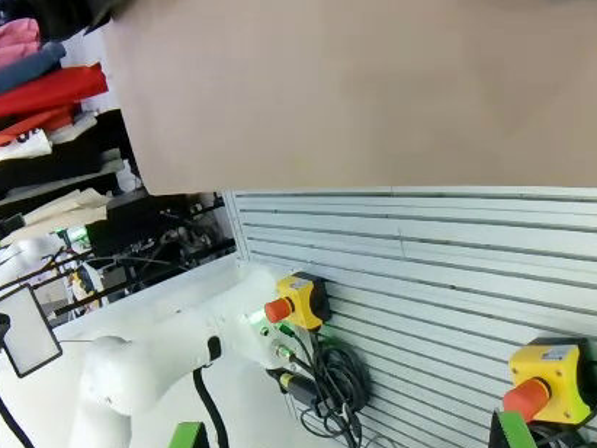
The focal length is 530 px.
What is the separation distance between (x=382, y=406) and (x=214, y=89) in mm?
600

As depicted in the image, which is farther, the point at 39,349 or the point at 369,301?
the point at 39,349

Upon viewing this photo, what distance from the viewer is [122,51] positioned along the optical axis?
0.953 meters

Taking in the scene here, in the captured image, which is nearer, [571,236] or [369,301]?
[571,236]

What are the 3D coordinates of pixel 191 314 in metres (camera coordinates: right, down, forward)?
(-0.201, 0.166, 0.959)

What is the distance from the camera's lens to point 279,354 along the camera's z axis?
3.296 ft

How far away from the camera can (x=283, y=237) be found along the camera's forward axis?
3.190 ft

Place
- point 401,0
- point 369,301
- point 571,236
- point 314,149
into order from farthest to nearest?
point 369,301, point 314,149, point 571,236, point 401,0

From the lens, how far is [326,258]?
2.874ft

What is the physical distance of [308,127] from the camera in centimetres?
55.0

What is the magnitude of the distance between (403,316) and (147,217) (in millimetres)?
2792

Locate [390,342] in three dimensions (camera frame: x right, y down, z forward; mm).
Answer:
(142, 184, 801)

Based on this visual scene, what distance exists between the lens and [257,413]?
1.297 m

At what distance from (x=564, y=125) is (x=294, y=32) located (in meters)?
0.299

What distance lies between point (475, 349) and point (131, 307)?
1.239 m

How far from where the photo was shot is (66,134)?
192.1cm

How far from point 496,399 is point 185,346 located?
1.786 ft

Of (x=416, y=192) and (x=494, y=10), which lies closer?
(x=494, y=10)

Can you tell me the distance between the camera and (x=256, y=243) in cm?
106.9

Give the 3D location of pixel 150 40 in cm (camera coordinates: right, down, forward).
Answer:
(-24.8, -30.7, 82.3)

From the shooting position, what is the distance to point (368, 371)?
88.8 cm

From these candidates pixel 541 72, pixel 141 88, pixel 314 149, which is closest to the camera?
pixel 541 72

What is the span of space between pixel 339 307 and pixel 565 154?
24.19 inches
